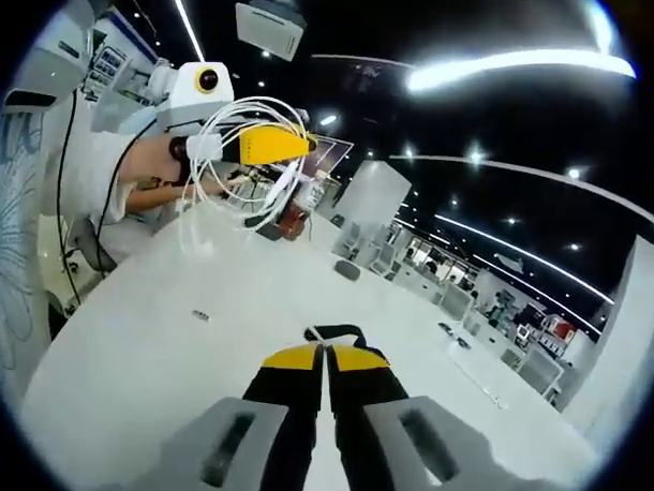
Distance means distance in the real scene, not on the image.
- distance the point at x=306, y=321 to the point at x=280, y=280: 9.7 centimetres
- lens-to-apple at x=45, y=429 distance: Can't see any apple
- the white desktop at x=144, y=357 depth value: 9.2 centimetres
